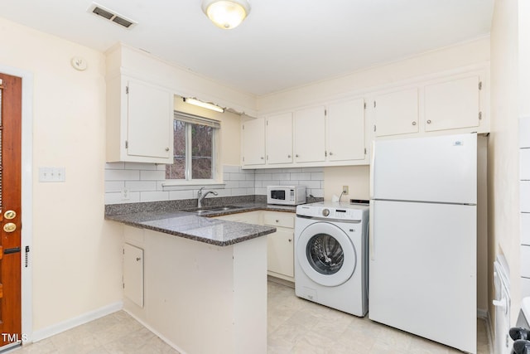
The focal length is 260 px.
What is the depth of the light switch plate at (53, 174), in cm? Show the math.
Opposite edges: (38, 174), (65, 174)
True size ≈ 21.0 cm
Apparent size = 65 − 38 = 27 px
Depth = focal length × true size / apparent size = 260 × 21.0 / 27 = 202.2 cm
